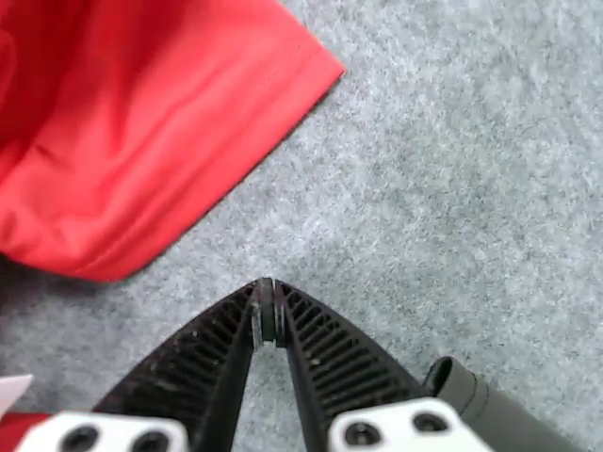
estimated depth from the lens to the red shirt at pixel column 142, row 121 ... 5.7 inches
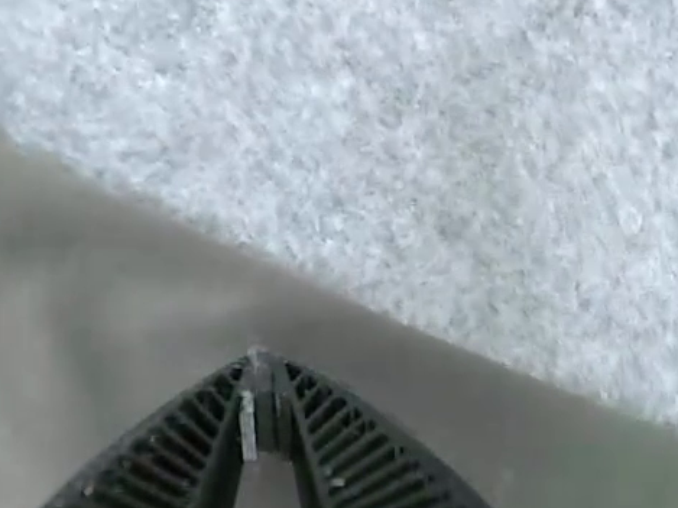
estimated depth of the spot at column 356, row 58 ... 6.0 inches
